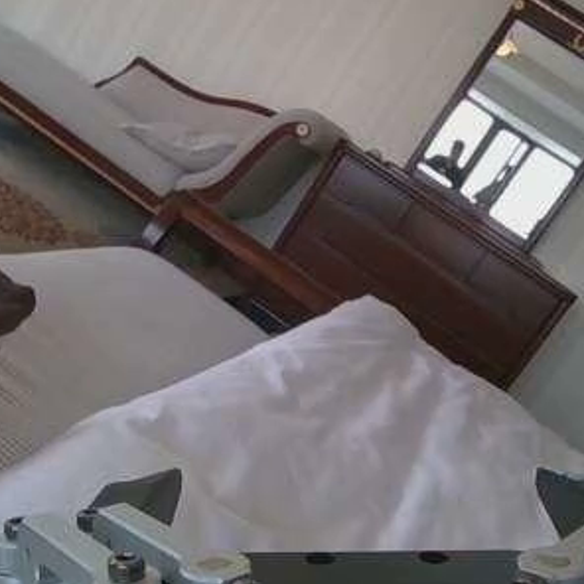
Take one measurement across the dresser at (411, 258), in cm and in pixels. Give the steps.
True size: about 111.4 cm
Edges: (308, 194), (542, 341)
Apparent size = sqrt((542 - 308)^2 + (341 - 194)^2) = 276 px
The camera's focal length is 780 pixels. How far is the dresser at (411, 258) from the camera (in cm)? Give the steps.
Distance = focal length * true size / apparent size = 780 * 111.4 / 276 = 314.8 cm
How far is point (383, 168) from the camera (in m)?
3.152
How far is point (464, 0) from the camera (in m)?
3.465
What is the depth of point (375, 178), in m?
3.157
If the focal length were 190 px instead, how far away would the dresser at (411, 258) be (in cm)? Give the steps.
Distance = focal length * true size / apparent size = 190 * 111.4 / 276 = 76.7 cm
